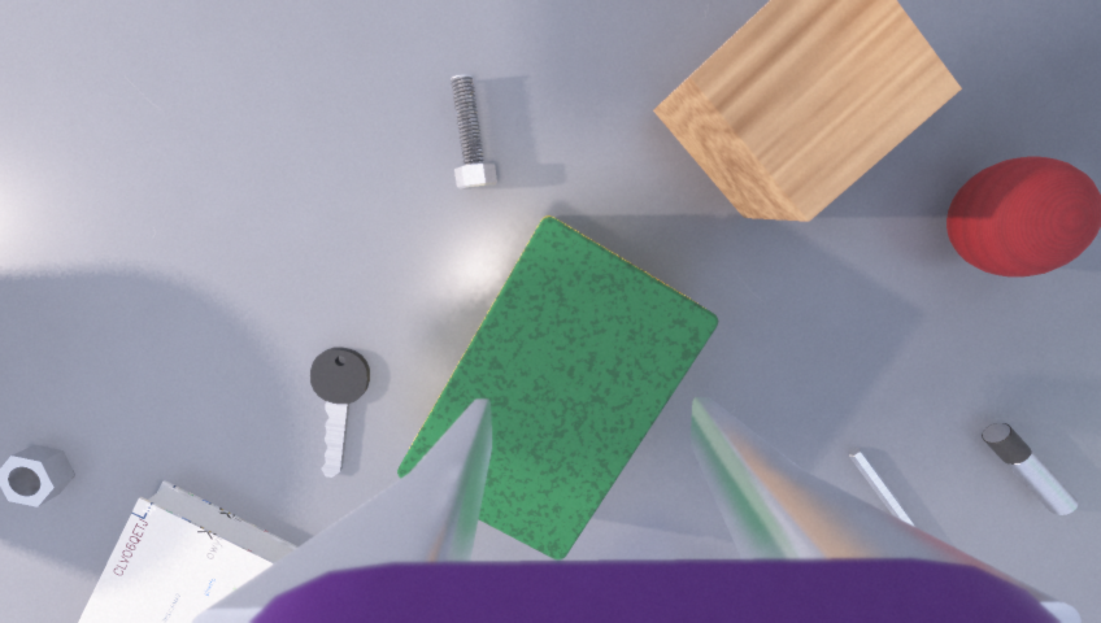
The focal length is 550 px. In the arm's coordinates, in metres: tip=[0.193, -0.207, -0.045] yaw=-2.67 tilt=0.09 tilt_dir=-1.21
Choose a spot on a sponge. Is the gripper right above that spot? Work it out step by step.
Sponge: at (566, 382)
Going straight down, the gripper lands at: (582, 380)
Gap right in the image ≈ -0.005 m
Gap up in the image ≈ -0.001 m
Image right, in the arm's axes = (cos(yaw), sin(yaw)) = (cos(-2.67), sin(-2.67)) = (-0.891, -0.454)
Image up, in the arm's axes = (-sin(yaw), cos(yaw)) = (0.454, -0.891)
Move = gap right · image right + gap up · image up = -0.005 · (-0.891, -0.454) + (-0.001) · (0.454, -0.891) = (0.004, 0.003) m
New position = tip + move = (0.193, -0.207) + (0.004, 0.003) = (0.197, -0.204) m
Length of the move = √(0.004² + 0.003²) = 0.005 m
Lined up (within 0.02 m)? 0.005 < 0.02, so yes
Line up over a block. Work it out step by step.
Block: at (806, 103)
Going straight down, the gripper lands at: (582, 380)
Gap right in the image ≈ 0.059 m
Gap up in the image ≈ 0.082 m
Image right, in the arm's axes = (cos(yaw), sin(yaw)) = (cos(-2.67), sin(-2.67)) = (-0.891, -0.454)
Image up, in the arm's axes = (-sin(yaw), cos(yaw)) = (0.454, -0.891)
Move = gap right · image right + gap up · image up = 0.059 · (-0.891, -0.454) + 0.082 · (0.454, -0.891) = (-0.015, -0.100) m
New position = tip + move = (0.193, -0.207) + (-0.015, -0.100) = (0.178, -0.307) m
Length of the move = √((-0.015)² + (-0.100)²) = 0.101 m
Already lined up (within 0.02 m)? 0.101 ≥ 0.02, so no
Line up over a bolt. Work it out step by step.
Bolt: at (470, 138)
Going straight down, the gripper lands at: (582, 380)
Gap right in the image ≈ -0.037 m
Gap up in the image ≈ 0.079 m
Image right, in the arm's axes = (cos(yaw), sin(yaw)) = (cos(-2.67), sin(-2.67)) = (-0.891, -0.454)
Image up, in the arm's axes = (-sin(yaw), cos(yaw)) = (0.454, -0.891)
Move = gap right · image right + gap up · image up = -0.037 · (-0.891, -0.454) + 0.079 · (0.454, -0.891) = (0.069, -0.054) m
New position = tip + move = (0.193, -0.207) + (0.069, -0.054) = (0.262, -0.261) m
Length of the move = √(0.069² + (-0.054)²) = 0.088 m
Already lined up (within 0.02 m)? 0.088 ≥ 0.02, so no
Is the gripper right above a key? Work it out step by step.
Key: at (338, 397)
Going straight down, the gripper lands at: (582, 380)
Gap right in the image ≈ -0.092 m
Gap up in the image ≈ -0.016 m
Image right, in the arm's axes = (cos(yaw), sin(yaw)) = (cos(-2.67), sin(-2.67)) = (-0.891, -0.454)
Image up, in the arm's axes = (-sin(yaw), cos(yaw)) = (0.454, -0.891)
Move = gap right · image right + gap up · image up = -0.092 · (-0.891, -0.454) + (-0.016) · (0.454, -0.891) = (0.075, 0.056) m
New position = tip + move = (0.193, -0.207) + (0.075, 0.056) = (0.268, -0.151) m
Length of the move = √(0.075² + 0.056²) = 0.094 m
Lined up (within 0.02 m)? 0.094 ≥ 0.02, so no
